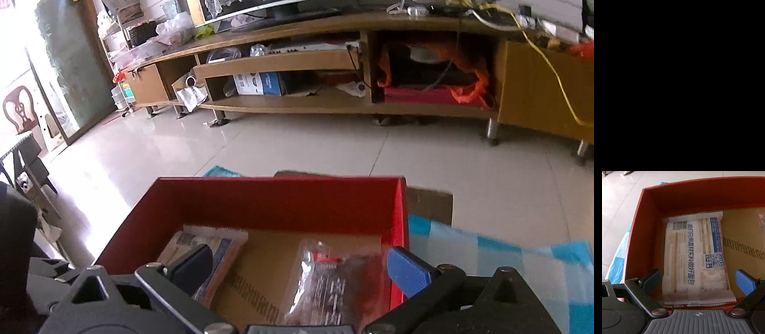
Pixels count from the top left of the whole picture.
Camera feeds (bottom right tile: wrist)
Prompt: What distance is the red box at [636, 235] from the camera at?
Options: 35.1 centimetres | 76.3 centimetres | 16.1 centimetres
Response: 16.1 centimetres

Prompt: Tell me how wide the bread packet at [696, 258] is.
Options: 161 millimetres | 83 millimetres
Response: 83 millimetres

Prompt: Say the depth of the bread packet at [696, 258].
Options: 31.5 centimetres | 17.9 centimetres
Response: 17.9 centimetres

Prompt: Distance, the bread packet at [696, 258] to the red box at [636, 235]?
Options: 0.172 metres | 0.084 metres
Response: 0.084 metres

